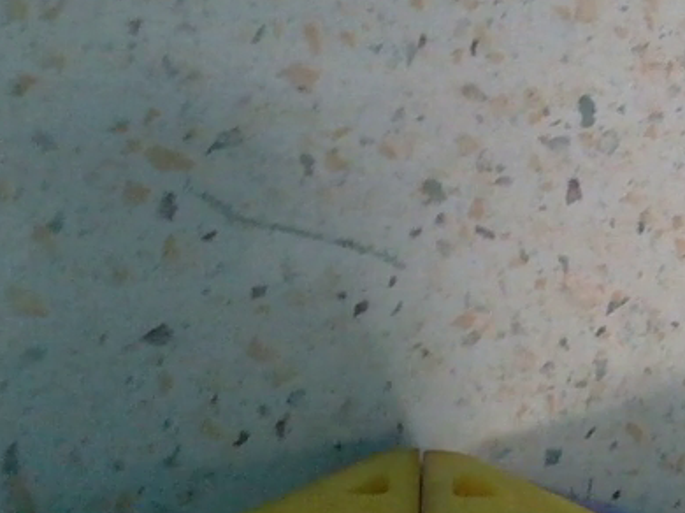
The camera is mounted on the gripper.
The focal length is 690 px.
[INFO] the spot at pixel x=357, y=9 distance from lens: 8.6 cm
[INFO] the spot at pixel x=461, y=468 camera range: 8.4 cm
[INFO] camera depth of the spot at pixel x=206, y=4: 8.1 cm
